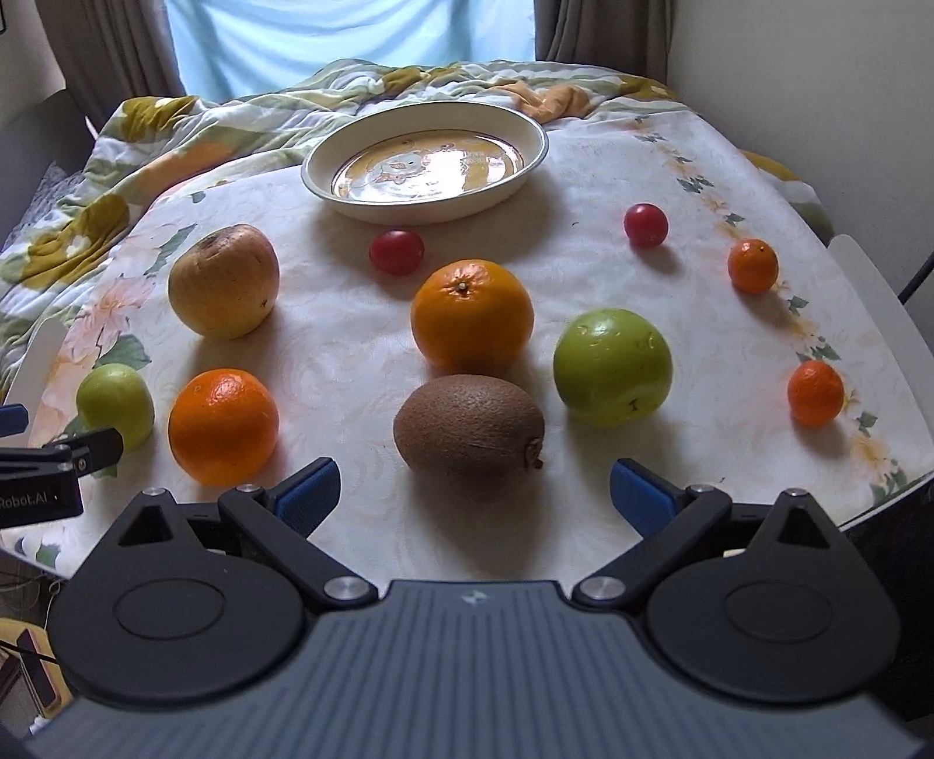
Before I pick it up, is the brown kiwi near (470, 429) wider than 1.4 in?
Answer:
Yes
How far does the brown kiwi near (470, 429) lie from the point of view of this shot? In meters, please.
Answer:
~0.155 m
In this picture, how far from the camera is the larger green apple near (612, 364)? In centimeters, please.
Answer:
~16.4 cm
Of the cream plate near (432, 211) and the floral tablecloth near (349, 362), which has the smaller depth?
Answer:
The floral tablecloth
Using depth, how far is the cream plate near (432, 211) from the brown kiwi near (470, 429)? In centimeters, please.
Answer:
~16.0 cm
